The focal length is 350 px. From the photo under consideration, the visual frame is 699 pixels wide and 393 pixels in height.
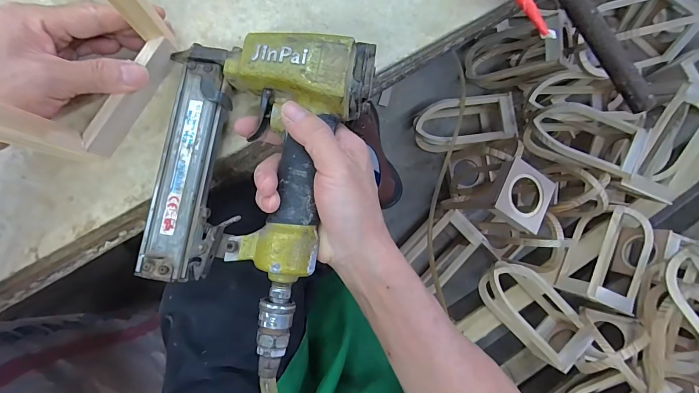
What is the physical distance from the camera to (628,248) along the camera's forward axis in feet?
2.956

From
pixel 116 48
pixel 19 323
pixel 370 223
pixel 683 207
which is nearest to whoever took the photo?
pixel 370 223

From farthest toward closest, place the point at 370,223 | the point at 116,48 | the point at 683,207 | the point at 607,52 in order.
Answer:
the point at 683,207 → the point at 607,52 → the point at 116,48 → the point at 370,223

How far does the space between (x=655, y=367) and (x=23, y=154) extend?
3.499 feet

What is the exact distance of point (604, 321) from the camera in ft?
2.990

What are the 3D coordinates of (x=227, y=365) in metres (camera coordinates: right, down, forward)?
(-0.095, 0.132, 0.272)

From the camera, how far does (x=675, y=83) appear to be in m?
0.960

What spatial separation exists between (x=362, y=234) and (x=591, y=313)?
99.6 centimetres

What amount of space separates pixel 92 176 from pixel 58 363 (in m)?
0.455

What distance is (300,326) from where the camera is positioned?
34.4 centimetres

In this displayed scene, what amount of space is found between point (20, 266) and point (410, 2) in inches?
14.85

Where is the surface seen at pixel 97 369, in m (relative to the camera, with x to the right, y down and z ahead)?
(-0.420, 0.288, 0.581)

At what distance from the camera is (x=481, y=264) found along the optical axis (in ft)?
3.310

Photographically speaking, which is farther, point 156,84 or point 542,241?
point 542,241

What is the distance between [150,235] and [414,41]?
26.3cm

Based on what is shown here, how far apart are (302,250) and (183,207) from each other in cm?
9.3

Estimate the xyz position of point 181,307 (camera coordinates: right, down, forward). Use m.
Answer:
(-0.138, 0.091, 0.287)

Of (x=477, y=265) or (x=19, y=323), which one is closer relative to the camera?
(x=19, y=323)

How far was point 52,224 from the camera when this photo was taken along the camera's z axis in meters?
0.265

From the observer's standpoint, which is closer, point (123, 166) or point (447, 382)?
point (447, 382)

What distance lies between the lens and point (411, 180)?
103.9 centimetres

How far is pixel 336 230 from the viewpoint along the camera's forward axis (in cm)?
23.0

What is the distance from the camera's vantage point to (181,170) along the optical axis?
251mm
